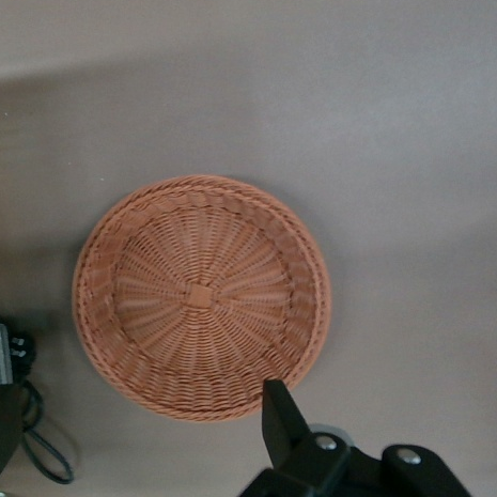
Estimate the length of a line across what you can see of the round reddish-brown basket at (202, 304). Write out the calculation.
Actual span ≈ 29.3 cm
Opposite edges: (94, 365), (307, 229)
Span in pixels = √((307 − 94)² + (365 − 229)²) = 253 px
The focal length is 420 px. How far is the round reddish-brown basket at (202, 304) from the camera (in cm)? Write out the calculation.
Distance from the camera = focal length × actual span ÷ span in pixels = 420 × 29.3 ÷ 253 = 48.6 cm
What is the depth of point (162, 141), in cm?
49.1
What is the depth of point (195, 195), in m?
0.46
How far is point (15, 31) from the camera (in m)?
0.48
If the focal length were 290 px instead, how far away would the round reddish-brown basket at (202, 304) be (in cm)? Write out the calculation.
Distance from the camera = focal length × actual span ÷ span in pixels = 290 × 29.3 ÷ 253 = 33.6 cm
